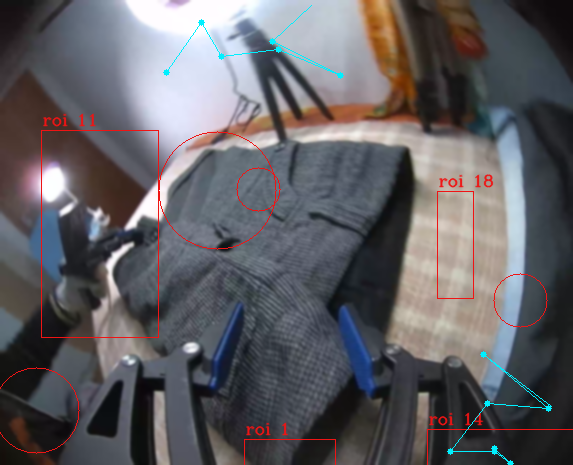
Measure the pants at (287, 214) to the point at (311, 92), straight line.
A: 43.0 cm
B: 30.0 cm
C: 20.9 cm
C

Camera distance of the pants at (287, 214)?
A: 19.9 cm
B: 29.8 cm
A

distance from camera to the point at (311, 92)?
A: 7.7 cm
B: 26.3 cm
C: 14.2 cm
B

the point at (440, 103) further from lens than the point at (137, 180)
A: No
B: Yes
A

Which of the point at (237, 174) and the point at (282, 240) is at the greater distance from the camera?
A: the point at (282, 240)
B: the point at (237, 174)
B

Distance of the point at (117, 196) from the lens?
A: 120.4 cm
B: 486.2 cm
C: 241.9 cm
A

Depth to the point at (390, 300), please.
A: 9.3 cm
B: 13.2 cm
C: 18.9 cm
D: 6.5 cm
B

